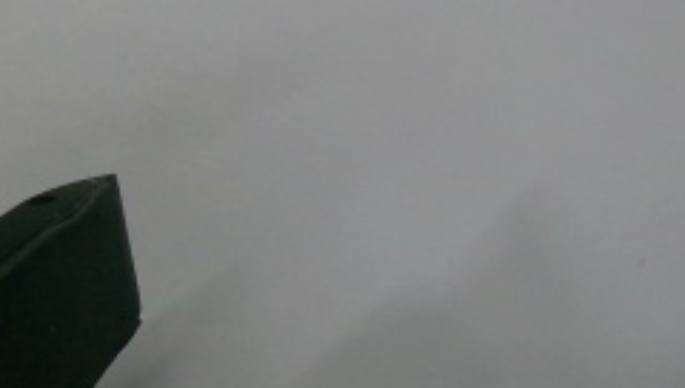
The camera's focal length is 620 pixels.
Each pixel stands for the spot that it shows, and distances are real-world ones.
The segment joining the point at column 381, row 386 and the point at column 29, row 386 has a length of 6.2 cm.
The depth at the point at column 52, row 346 is 7.2 cm.
Measured from the camera, the farther of the point at column 29, row 386 and the point at column 552, row 309 is the point at column 552, row 309.
The point at column 321, row 275 and the point at column 552, row 309 are 4.8 cm apart.
Of the pair the point at column 586, row 175 and the point at column 321, row 275, the one farther out is the point at column 586, row 175.
Looking at the point at column 326, row 29 and the point at column 381, row 386, the camera sits closer to the point at column 381, row 386.
